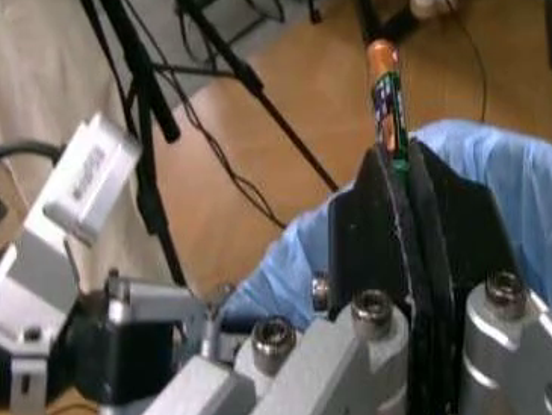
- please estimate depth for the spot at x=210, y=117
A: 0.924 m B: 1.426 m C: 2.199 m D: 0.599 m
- C: 2.199 m
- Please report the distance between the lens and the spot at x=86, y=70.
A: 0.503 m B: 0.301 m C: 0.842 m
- C: 0.842 m
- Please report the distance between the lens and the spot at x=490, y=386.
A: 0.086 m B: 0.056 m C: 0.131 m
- A: 0.086 m
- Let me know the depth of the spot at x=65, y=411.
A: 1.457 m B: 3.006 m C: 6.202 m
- A: 1.457 m
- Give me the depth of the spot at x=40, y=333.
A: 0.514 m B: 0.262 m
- B: 0.262 m
